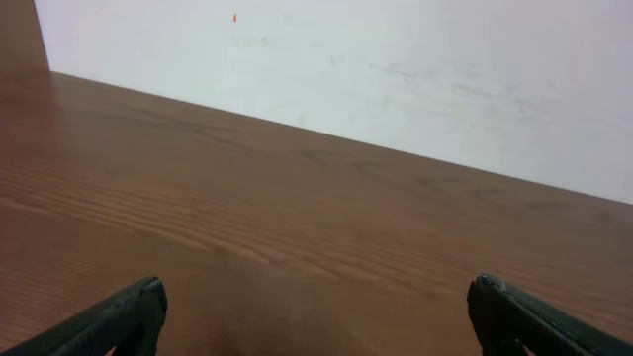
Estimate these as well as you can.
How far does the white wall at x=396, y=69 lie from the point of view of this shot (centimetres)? about 54.9 centimeters
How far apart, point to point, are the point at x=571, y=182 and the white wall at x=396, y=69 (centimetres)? about 41.5 centimeters
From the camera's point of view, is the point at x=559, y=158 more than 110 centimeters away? no
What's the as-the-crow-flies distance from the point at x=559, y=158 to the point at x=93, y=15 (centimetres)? about 88.3 centimeters
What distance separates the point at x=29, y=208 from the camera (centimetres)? about 31.9 centimeters
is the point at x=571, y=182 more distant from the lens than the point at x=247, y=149 yes
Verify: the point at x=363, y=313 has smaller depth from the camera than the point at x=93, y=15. yes
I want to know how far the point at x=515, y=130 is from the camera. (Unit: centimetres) about 58.0 centimeters
